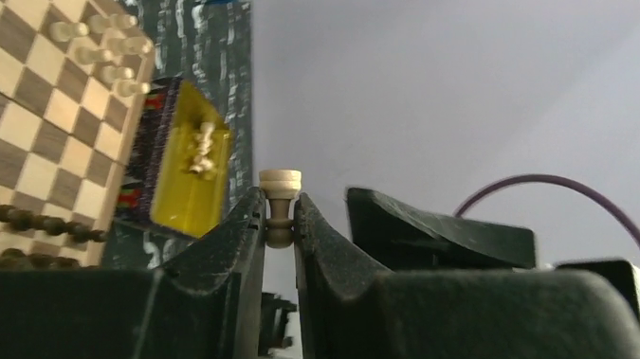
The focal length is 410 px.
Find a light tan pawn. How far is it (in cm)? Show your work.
Location: (279, 181)
Opposite edges: (280, 170), (280, 247)
Apparent span = 247 − 170 = 77 px
Physical span ≈ 2.7 cm
Depth = focal length × physical span ÷ apparent span = 410 × 2.7 ÷ 77 = 14.4 cm
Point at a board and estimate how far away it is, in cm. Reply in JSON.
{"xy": [14, 129], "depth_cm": 29.2}
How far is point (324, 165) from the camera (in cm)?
85.4
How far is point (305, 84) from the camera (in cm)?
84.6
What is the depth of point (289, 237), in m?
0.142
